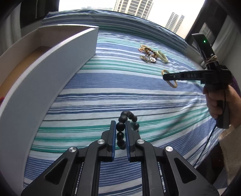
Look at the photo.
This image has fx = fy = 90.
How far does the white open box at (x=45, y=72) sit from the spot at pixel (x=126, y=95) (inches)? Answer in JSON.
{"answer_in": 7.0}
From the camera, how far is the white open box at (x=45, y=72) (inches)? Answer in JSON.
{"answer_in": 4.3}
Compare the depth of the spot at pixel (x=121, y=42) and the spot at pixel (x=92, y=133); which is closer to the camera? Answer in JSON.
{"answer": "spot at pixel (x=92, y=133)"}
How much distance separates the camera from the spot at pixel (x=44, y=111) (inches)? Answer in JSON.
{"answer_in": 5.5}
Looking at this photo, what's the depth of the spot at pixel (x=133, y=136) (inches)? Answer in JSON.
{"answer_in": 3.3}
